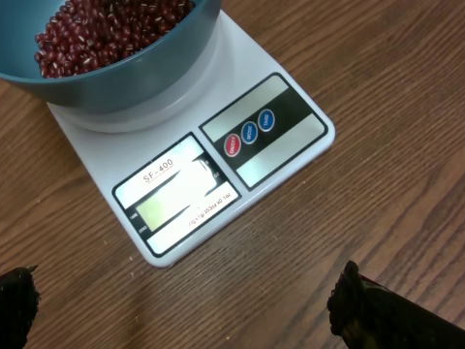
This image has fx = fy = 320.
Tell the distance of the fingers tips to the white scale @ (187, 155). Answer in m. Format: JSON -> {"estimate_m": 0.124}
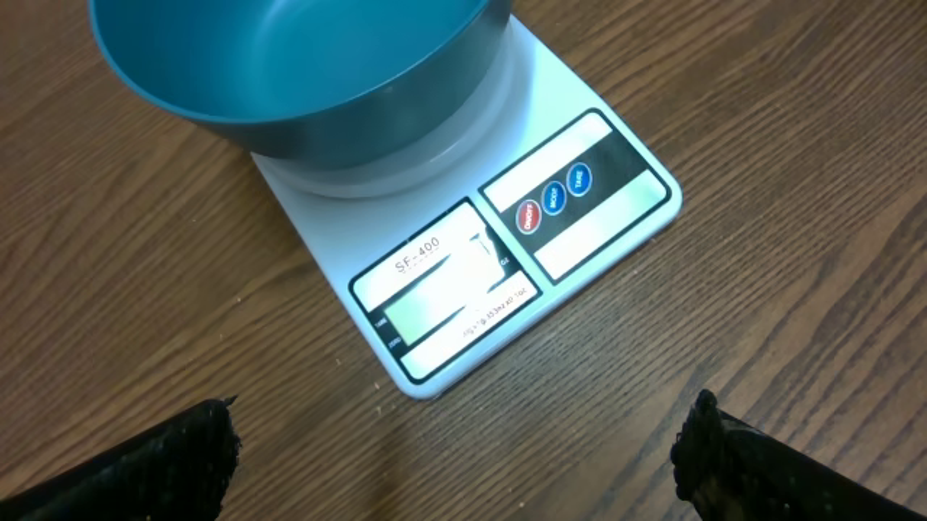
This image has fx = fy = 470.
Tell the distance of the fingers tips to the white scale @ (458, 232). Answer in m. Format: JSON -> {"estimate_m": 0.125}
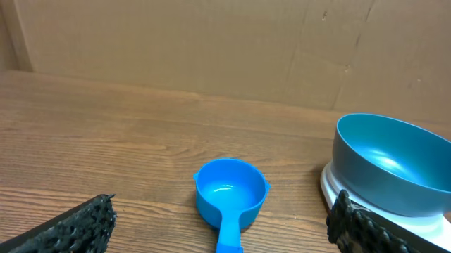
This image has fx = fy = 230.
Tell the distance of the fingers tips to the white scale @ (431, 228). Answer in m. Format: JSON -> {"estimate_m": 0.317}
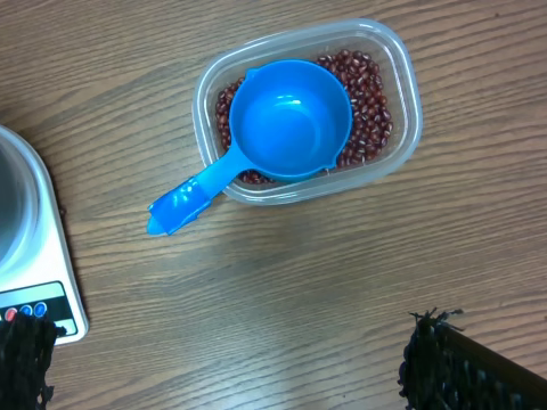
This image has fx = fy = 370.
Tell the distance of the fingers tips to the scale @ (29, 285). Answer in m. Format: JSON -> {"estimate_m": 0.306}
